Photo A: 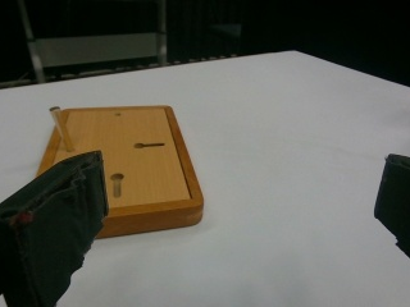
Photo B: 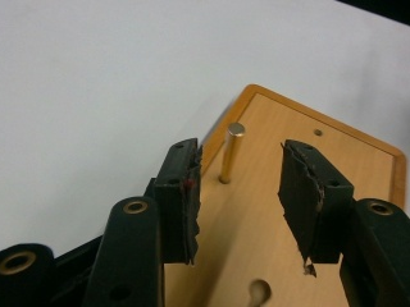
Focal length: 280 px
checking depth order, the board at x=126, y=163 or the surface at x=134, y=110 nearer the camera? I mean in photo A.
The board at x=126, y=163

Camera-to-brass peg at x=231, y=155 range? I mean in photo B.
Approximately 13.1 centimetres

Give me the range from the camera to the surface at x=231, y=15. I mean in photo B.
Approximately 29.8 centimetres

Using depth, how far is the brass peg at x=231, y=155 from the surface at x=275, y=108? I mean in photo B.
Approximately 7.6 centimetres

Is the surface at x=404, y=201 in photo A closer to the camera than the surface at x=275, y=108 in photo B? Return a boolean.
True

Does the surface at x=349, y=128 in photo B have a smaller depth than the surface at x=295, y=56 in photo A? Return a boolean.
True

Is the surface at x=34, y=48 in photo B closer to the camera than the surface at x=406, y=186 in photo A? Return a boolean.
False

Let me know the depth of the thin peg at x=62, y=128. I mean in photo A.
Approximately 24.4 centimetres

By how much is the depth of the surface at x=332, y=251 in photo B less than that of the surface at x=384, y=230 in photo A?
14.5 centimetres

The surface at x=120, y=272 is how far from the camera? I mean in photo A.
Approximately 17.8 centimetres

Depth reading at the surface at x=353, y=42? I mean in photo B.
Approximately 29.9 centimetres

